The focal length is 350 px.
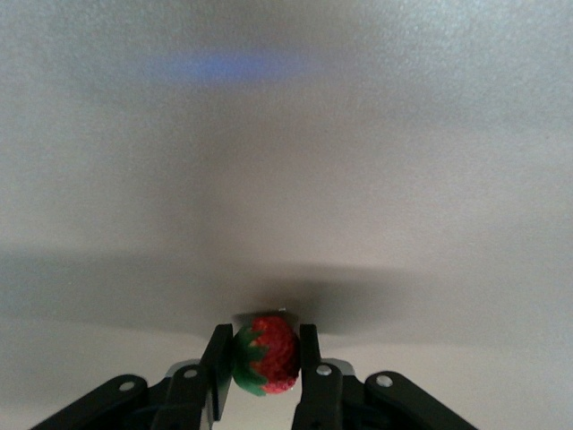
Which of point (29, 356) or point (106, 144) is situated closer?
point (106, 144)

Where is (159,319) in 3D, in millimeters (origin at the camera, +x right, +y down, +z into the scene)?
(-63, 51, 169)

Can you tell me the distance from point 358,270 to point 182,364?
0.297 feet

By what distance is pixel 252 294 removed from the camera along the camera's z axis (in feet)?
0.514

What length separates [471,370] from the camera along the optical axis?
17.3 cm

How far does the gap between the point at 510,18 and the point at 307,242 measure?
0.318ft

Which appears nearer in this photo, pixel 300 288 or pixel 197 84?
pixel 197 84

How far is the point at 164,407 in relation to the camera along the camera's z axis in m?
0.092

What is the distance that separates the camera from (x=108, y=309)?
16.8cm

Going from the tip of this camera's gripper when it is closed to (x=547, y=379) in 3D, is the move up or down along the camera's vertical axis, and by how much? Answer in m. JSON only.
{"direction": "down", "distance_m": 0.022}

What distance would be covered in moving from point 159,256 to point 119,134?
0.176 ft

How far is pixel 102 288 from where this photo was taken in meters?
0.161

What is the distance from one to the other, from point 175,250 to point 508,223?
0.436ft

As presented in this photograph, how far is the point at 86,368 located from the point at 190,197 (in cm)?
13.4

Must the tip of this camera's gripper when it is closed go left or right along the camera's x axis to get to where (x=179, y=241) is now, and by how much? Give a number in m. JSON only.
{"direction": "left", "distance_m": 0.035}

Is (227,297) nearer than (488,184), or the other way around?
(488,184)

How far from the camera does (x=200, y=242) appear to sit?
144 mm

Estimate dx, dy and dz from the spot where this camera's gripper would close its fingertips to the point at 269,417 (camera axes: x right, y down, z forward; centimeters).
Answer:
(-0.1, 6.0, 4.1)

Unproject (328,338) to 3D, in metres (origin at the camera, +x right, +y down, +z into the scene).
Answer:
(0.019, 0.059, 0.168)

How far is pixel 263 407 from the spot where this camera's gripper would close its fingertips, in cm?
6.3

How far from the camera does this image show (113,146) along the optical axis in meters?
0.126

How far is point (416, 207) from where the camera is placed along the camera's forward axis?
0.425 ft

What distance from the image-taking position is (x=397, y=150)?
11.9 centimetres

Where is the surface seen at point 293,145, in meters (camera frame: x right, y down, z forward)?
(0.002, -0.025, 0.121)

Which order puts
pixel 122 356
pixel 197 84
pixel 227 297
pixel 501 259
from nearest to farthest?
pixel 197 84
pixel 501 259
pixel 227 297
pixel 122 356

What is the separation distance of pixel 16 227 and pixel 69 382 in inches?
4.25

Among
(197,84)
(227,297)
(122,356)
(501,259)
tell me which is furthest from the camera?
(122,356)
